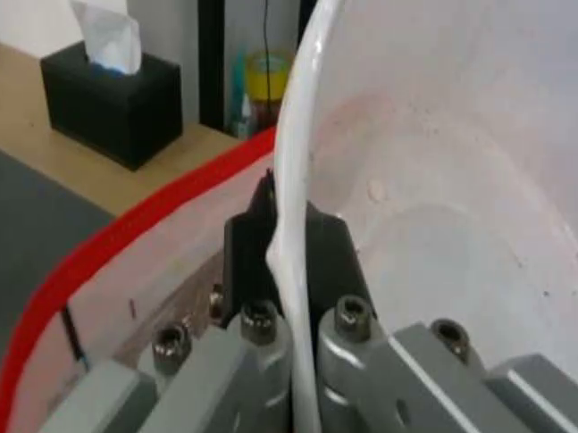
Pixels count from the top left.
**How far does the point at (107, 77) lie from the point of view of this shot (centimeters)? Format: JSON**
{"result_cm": 64.0}

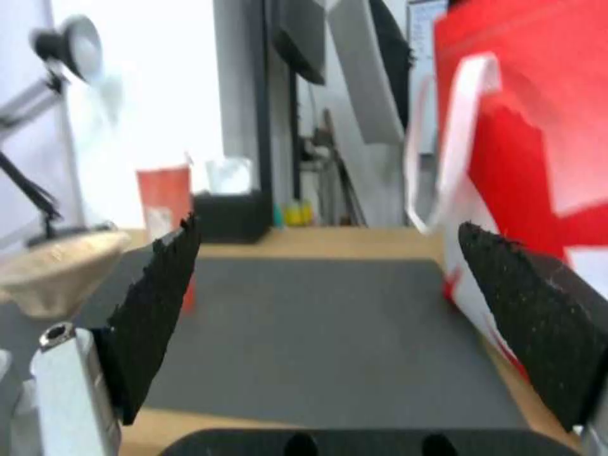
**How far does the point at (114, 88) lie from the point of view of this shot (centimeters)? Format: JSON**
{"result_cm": 95.9}

